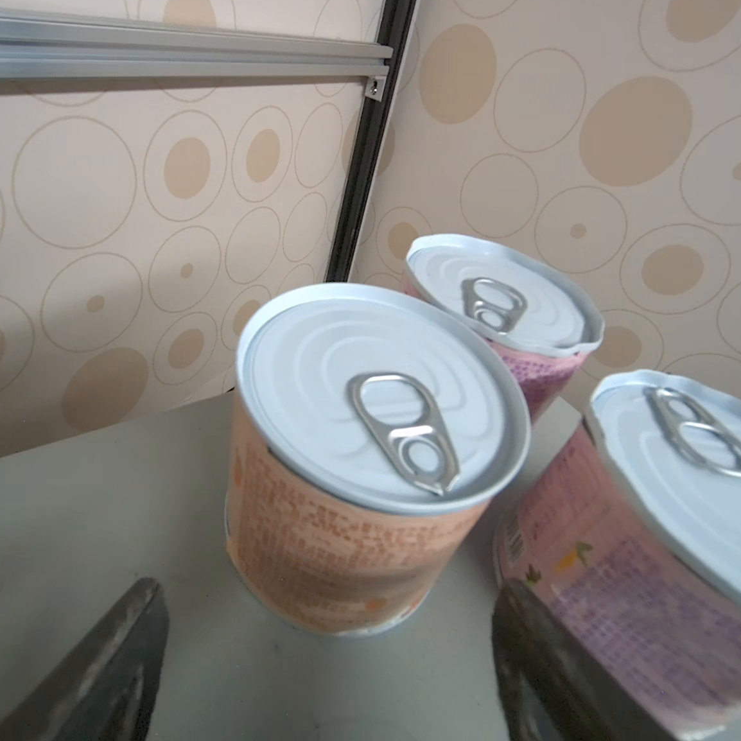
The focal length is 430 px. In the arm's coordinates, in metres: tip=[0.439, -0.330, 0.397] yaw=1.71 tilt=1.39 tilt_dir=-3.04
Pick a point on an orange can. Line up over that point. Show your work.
Orange can: at (370, 479)
Where the gripper would land: (302, 668)
Gap right in the image ~ 0.005 m
Gap up in the image ~ 0.011 m
Image right, in the arm's axes = (cos(yaw), sin(yaw)) = (cos(1.71), sin(1.71)) = (-0.139, 0.990)
Image up, in the arm's axes = (-sin(yaw), cos(yaw)) = (-0.990, -0.139)
Move = gap right * image right + gap up * image up = 0.005 * (-0.139, 0.990) + 0.011 * (-0.990, -0.139) = (-0.012, 0.003) m
New position = tip + move = (0.439, -0.330) + (-0.012, 0.003) = (0.427, -0.327) m
Distance to move = sqrt((-0.012)**2 + 0.003**2) = 0.012 m
Lined up to begin with (within 0.02 m)? 0.012 < 0.02, so yes
